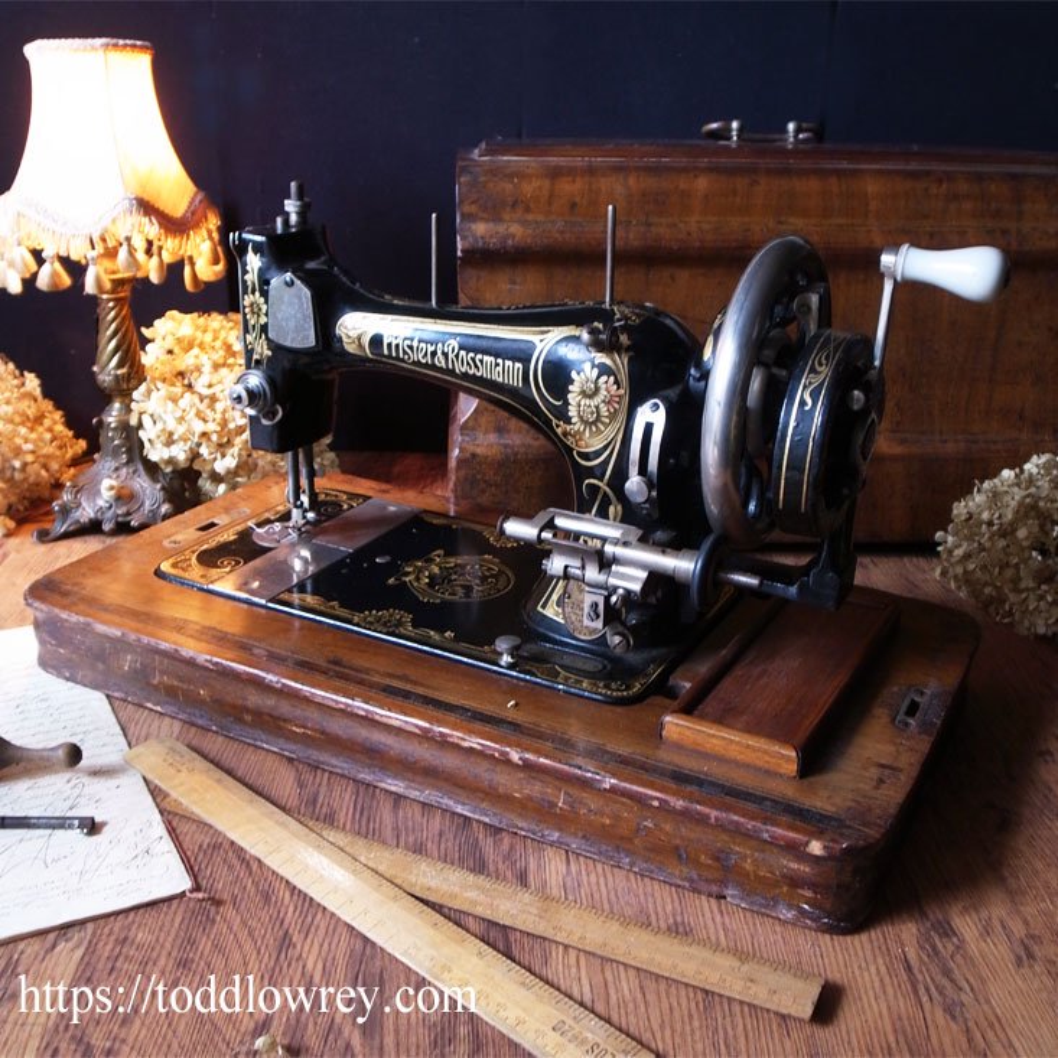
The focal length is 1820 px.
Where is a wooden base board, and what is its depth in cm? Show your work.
Pixel: (524, 725)
Edges: (33, 617), (907, 804)
Apparent size = sqrt((907 - 33)^2 + (804 - 617)^2) = 894 px
Real size: about 44.1 cm
Distance = focal length * real size / apparent size = 1820 * 44.1 / 894 = 89.8 cm
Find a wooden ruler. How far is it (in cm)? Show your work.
Pixel: (580, 927)
Edges: (171, 800), (811, 1002)
Apparent size = sqrt((811 - 171)^2 + (1002 - 800)^2) = 671 px
Real size: about 30.7 cm
Distance = focal length * real size / apparent size = 1820 * 30.7 / 671 = 83.3 cm
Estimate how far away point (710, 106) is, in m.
1.320
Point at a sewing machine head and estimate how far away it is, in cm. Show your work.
Pixel: (612, 433)
Edges: (243, 381), (860, 468)
Apparent size = sqrt((860 - 243)^2 + (468 - 381)^2) = 623 px
Real size: about 31.2 cm
Distance = focal length * real size / apparent size = 1820 * 31.2 / 623 = 91.1 cm
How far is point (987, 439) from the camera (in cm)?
121.0
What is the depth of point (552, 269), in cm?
117.5
